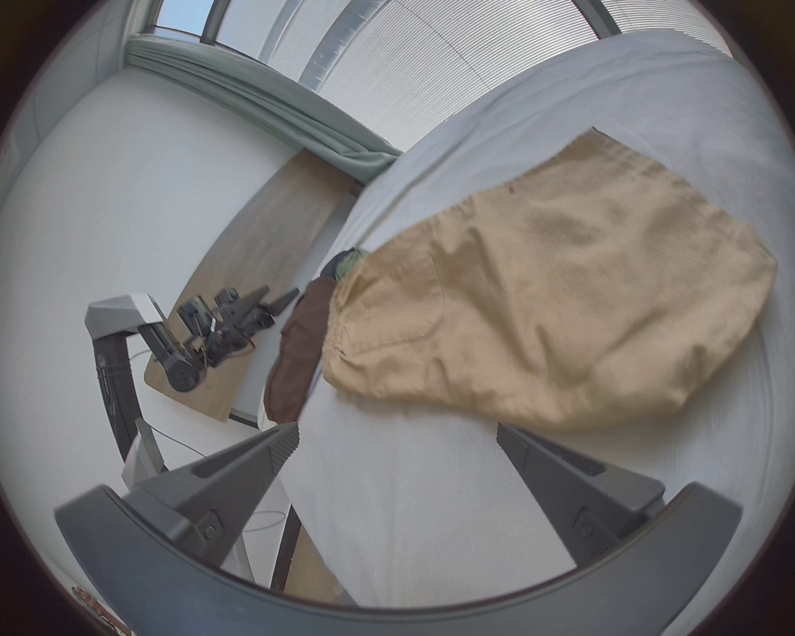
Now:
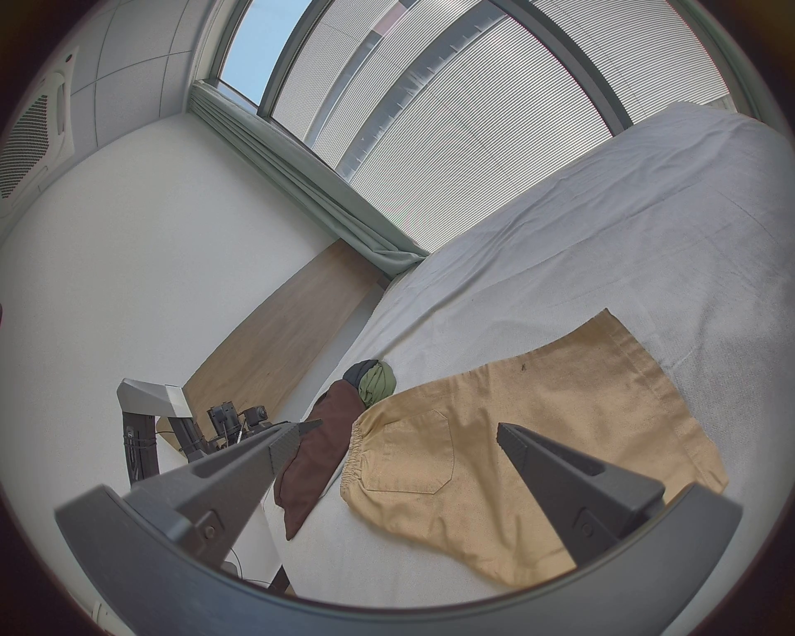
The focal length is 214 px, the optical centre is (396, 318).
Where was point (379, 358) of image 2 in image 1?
[355, 246]
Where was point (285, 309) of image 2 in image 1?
[253, 227]
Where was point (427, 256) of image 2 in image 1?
[401, 155]
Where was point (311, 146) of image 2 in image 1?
[265, 61]
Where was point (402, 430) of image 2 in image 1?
[383, 289]
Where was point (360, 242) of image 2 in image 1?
[326, 147]
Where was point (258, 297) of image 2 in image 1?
[223, 220]
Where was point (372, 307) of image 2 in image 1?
[346, 216]
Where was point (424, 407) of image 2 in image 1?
[403, 254]
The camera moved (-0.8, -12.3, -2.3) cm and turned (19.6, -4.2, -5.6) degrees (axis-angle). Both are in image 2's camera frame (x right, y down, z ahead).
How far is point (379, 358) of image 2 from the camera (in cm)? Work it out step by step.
In image 1: (355, 246)
Lens distortion: small
Corrected for the turn = (355, 246) rotated by (-19.6, 4.2, 5.6) degrees = (376, 319)
Parallax in y = 319 - 358 = -39 px
Pixels from centre = 319 - 318 = 1 px
Depth = (focal length * move down - pixels from centre * move ahead) / parallax = (214 * (-12.3) - 1 * (-2.3)) / (-39) = (-2632.2 - (-2.3)) / (-39) = -2629.9 / (-39) = 67.4 cm
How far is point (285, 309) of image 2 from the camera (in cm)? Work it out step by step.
In image 1: (253, 227)
Lens distortion: too large to triangulate
Depth by eye ≈ 101.5 cm
